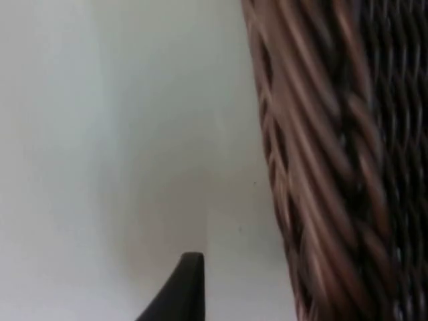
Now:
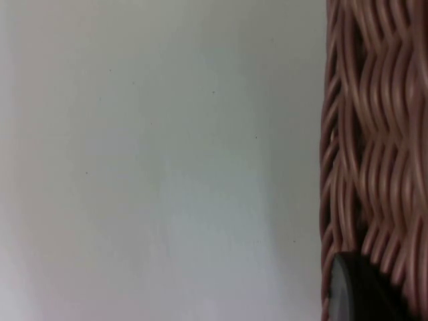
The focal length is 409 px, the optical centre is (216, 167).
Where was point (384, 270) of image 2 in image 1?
moved
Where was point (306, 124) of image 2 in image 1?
out of view
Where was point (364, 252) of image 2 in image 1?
moved
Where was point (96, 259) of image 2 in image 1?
out of view
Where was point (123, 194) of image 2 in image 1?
out of view
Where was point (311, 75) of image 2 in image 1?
out of view
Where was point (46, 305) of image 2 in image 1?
out of view
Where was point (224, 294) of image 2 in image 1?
out of view
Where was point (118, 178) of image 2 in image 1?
out of view
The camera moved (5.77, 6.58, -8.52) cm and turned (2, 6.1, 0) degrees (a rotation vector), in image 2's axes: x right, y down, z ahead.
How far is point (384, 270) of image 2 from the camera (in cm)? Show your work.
In image 1: it moved, so can't triangulate
Estimated depth ≈ 12.0 cm
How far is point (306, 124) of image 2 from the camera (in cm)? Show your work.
In image 1: out of view, so can't triangulate
Estimated depth ≈ 28.5 cm
